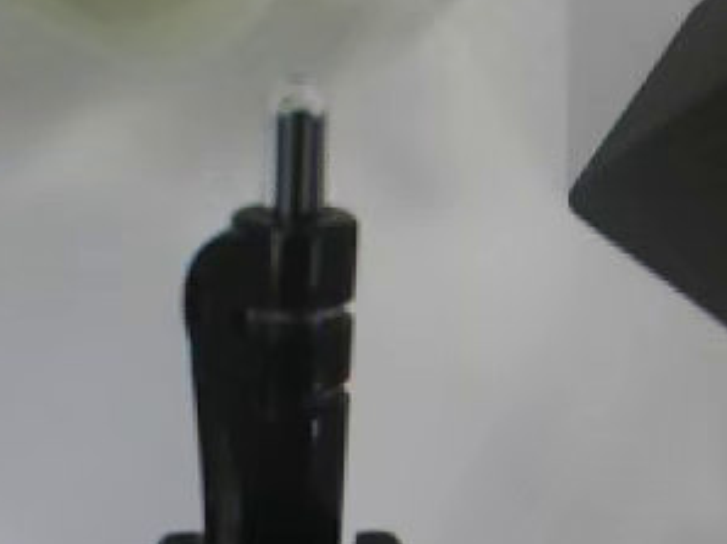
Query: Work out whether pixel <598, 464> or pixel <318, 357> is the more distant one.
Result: pixel <598, 464>
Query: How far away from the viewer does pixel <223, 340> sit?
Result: 108 mm
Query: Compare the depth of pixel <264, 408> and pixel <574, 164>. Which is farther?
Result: pixel <574, 164>
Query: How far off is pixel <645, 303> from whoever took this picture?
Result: 334 mm
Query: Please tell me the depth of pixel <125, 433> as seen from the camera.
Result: 305 mm
